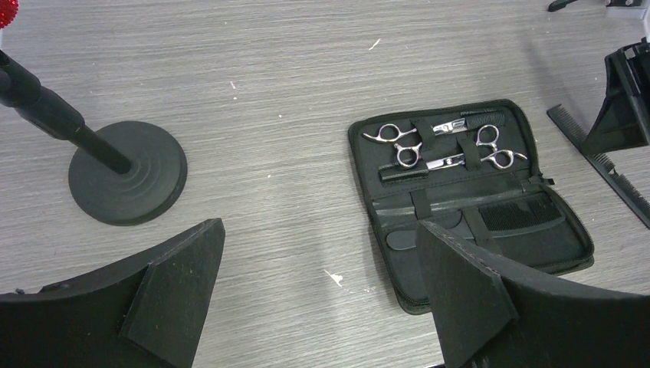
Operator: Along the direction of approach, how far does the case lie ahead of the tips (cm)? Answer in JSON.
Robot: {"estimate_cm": 13.3}
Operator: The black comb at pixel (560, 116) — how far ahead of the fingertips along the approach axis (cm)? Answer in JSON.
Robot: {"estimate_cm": 25.5}
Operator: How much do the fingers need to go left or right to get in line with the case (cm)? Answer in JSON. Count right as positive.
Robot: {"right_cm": 19.5}
